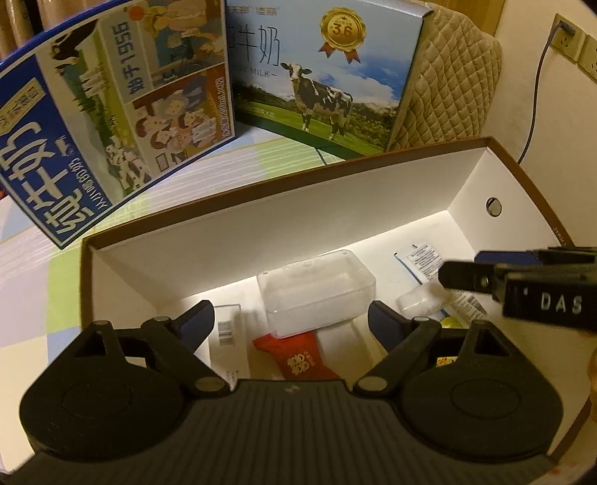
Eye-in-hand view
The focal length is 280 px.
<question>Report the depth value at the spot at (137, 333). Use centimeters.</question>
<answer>That's 8.5 centimeters.</answer>
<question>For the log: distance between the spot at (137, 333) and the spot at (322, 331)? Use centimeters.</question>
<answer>They're about 16.9 centimeters apart.</answer>
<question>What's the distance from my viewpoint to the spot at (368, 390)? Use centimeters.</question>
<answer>It's roughly 5.9 centimeters from the lens.</answer>
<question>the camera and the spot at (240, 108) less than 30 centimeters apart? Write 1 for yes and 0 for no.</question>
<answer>0</answer>
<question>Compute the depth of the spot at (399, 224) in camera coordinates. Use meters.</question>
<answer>About 0.281 meters from the camera.</answer>
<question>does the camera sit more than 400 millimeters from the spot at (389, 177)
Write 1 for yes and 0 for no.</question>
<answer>0</answer>
